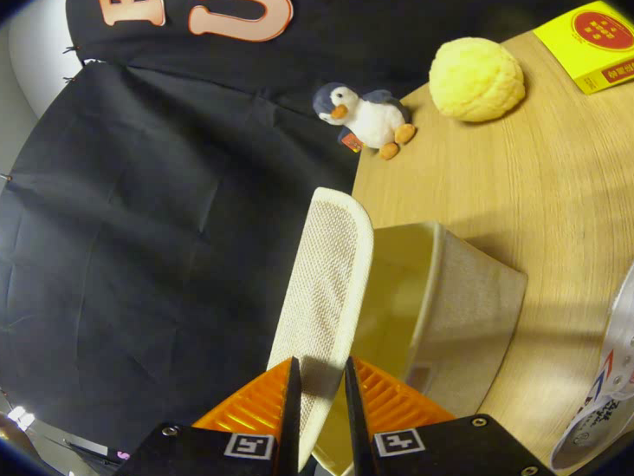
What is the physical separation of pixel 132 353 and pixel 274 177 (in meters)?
0.892

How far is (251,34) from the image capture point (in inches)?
22.82

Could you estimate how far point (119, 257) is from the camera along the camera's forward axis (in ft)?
2.582

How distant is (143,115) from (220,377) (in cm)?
113.7

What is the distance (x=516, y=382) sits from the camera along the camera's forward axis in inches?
8.38

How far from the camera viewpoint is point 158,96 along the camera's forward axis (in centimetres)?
83.4

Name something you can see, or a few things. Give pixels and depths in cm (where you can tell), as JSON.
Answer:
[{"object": "storage box", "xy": [462, 318], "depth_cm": 18.9}, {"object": "table", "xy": [576, 179]}]

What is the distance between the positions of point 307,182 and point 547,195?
2.833 ft

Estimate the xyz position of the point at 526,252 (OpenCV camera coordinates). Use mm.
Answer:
(244, 18, 267)

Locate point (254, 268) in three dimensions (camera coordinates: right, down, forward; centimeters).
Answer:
(-21.3, 11.8, 94.4)

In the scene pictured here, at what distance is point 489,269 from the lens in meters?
0.208

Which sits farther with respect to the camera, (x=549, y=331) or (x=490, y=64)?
(x=490, y=64)

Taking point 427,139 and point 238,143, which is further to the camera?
point 238,143

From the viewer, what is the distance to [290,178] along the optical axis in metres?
1.019

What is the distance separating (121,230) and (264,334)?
0.649m

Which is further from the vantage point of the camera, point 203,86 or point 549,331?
point 203,86

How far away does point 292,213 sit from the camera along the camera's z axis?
1003 millimetres

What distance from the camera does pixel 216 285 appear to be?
2.939 feet
